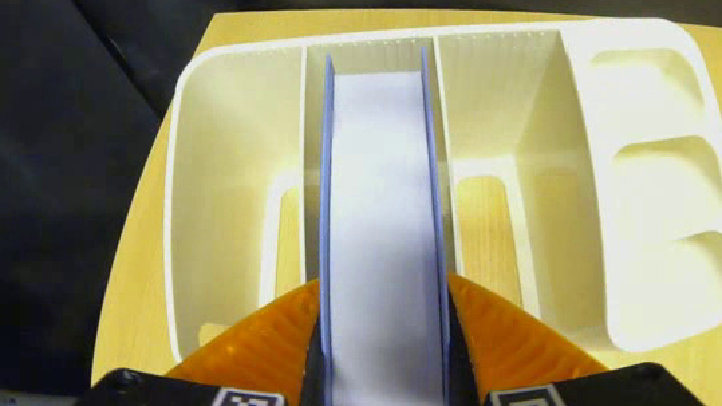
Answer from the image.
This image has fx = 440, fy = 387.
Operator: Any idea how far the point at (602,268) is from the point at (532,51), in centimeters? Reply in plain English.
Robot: As the crow flies, the point at (602,268) to the point at (532,51) is 15.7 cm.
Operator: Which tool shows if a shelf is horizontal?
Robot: A spirit level
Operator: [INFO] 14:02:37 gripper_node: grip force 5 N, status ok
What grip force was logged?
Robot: 5 N
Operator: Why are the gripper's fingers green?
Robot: They're orange, not green
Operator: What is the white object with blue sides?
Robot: A book
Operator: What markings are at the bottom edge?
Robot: Black-and-white square markers
